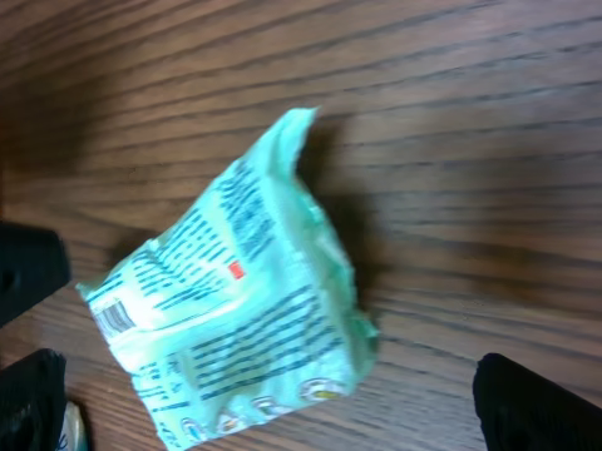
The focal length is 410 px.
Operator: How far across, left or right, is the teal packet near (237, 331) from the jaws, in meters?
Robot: Left by 0.013 m
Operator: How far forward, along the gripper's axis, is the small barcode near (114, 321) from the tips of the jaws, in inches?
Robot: About 1.8 in
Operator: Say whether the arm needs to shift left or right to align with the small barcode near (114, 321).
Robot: Left
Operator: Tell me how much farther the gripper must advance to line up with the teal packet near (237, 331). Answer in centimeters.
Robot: About 2.6 cm
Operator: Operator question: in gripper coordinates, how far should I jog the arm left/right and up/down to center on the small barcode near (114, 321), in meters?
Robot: Left by 0.060 m and down by 0.022 m
